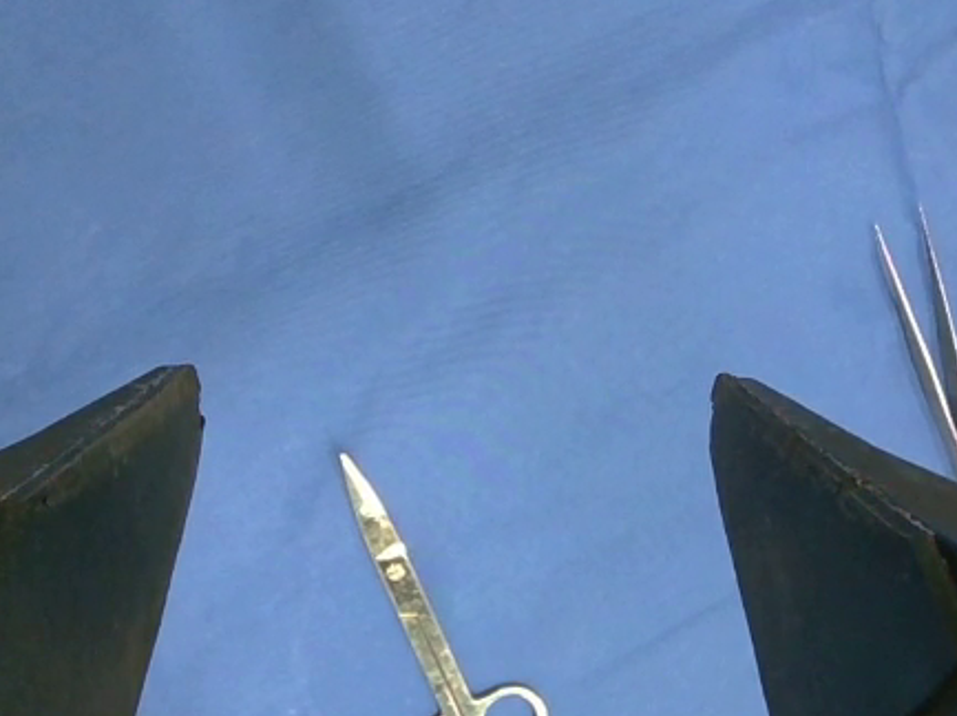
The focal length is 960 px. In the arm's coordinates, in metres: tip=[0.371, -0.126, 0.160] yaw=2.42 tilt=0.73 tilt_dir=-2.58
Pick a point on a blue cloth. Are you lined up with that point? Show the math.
Blue cloth: at (387, 76)
Where the gripper would land if lowered vertically: (343, 254)
Gap right in the picture ≈ 0.013 m
Gap up in the picture ≈ 0.052 m
Picture right, in the arm's axes = (cos(yaw), sin(yaw)) = (cos(2.42), sin(2.42)) = (-0.751, 0.661)
Picture up, in the arm's axes = (-sin(yaw), cos(yaw)) = (-0.661, -0.751)
Move = gap right × picture right + gap up × picture up = 0.013 × (-0.751, 0.661) + 0.052 × (-0.661, -0.751) = (-0.044, -0.030) m
New position = tip + move = (0.371, -0.126) + (-0.044, -0.030) = (0.327, -0.156) m
Length of the move = √((-0.044)² + (-0.030)²) = 0.053 m
Lined up (within 0.02 m)? 0.053 ≥ 0.02, so no
